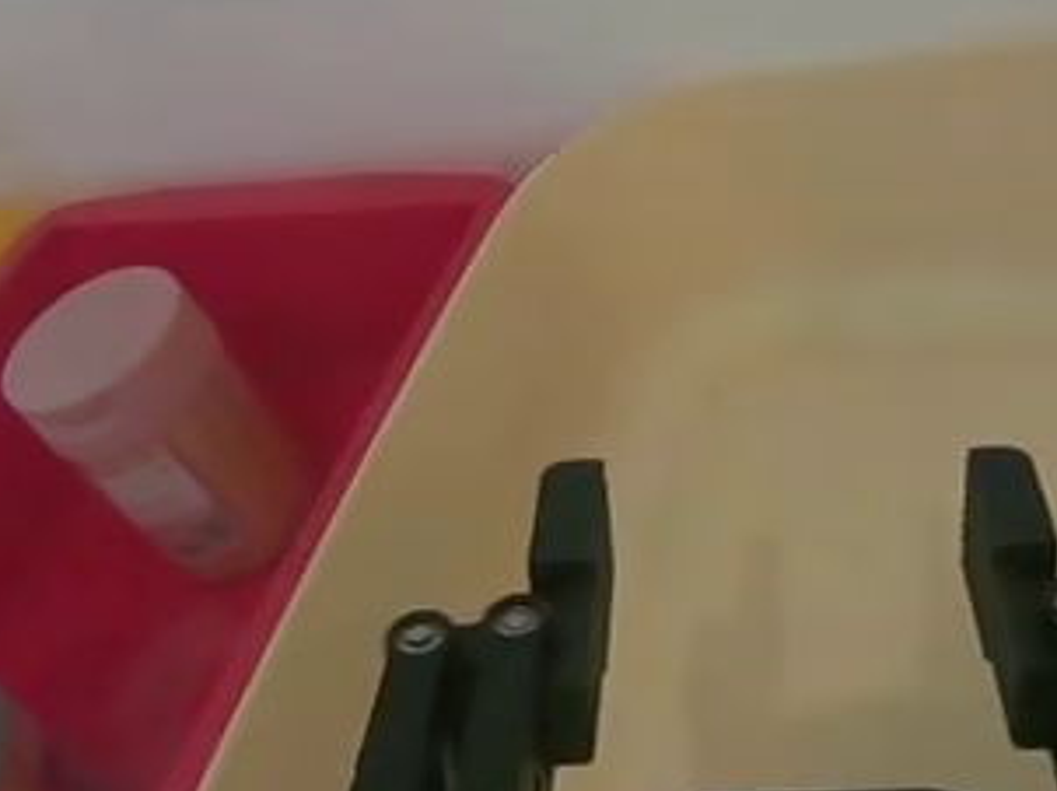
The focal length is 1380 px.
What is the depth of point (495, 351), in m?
0.339
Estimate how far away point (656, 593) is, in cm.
34.6
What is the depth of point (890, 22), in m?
0.344
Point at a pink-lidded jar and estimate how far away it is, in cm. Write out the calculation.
Pixel: (124, 383)
Opposite edges: (103, 489), (232, 360)
Span in pixels = √((232 - 103)² + (489 - 360)²) = 182 px
Real span ≈ 4.6 cm
Depth = focal length · real span / span in pixels = 1380 · 4.6 / 182 = 34.9 cm
